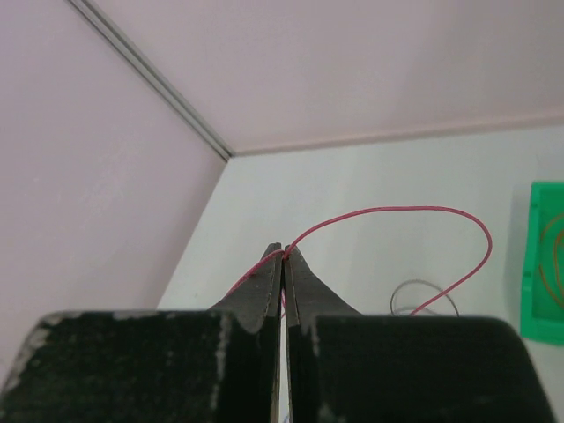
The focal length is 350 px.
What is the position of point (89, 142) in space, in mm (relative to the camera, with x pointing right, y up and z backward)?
(-401, 146, -696)

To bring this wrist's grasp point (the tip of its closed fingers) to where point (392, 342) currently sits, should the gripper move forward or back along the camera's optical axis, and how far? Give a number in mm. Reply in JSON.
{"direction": "back", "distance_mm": 117}

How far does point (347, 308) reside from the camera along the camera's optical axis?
0.08 metres

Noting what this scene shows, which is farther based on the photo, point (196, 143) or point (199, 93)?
point (196, 143)

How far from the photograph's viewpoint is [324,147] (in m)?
0.77

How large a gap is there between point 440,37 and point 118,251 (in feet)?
2.39

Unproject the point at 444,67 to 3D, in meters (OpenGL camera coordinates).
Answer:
(0.248, 0.229, -0.534)

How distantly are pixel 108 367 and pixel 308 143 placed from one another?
0.80 metres

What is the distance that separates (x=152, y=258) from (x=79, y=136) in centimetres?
30.9

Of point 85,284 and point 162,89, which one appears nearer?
point 85,284

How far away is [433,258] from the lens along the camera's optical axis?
0.51 metres

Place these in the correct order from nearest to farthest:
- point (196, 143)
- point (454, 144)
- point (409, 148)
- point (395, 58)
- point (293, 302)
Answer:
1. point (293, 302)
2. point (395, 58)
3. point (454, 144)
4. point (409, 148)
5. point (196, 143)

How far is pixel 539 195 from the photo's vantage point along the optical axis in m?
0.41

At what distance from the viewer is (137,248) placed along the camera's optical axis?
31.03 inches

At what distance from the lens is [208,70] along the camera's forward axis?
0.72 m

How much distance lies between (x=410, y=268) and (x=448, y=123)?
0.29 metres

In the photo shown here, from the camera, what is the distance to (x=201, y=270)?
757 mm

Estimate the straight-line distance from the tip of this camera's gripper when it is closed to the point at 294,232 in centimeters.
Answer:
53.0

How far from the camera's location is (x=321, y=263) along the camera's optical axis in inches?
23.88

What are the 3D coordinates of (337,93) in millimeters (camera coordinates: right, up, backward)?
(99, 229, -655)

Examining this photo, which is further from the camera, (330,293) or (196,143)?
(196,143)

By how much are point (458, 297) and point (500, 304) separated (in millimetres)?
49

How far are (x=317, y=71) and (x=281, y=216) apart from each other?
0.947 ft

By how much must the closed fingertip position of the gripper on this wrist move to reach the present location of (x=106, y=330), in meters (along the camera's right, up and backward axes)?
(-0.016, 0.005, 0.116)

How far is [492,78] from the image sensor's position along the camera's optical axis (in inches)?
20.63

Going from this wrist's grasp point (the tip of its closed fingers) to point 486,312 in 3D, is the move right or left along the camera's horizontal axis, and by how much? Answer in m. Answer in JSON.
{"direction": "right", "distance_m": 0.259}

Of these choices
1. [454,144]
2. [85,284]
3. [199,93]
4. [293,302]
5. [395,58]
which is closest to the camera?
[293,302]
